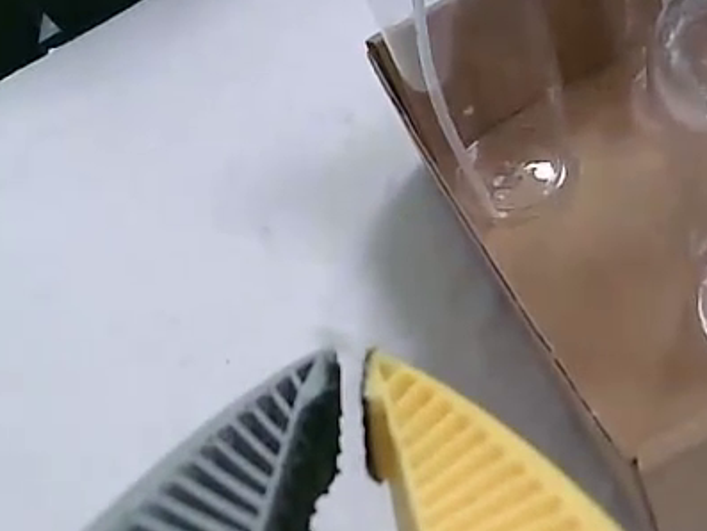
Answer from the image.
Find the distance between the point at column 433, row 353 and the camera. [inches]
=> 9.6
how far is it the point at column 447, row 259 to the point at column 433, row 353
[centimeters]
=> 3.6
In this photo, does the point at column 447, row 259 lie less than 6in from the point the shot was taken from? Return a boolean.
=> false
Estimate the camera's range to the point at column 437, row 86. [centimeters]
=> 21.7
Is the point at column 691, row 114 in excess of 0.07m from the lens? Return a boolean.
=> true
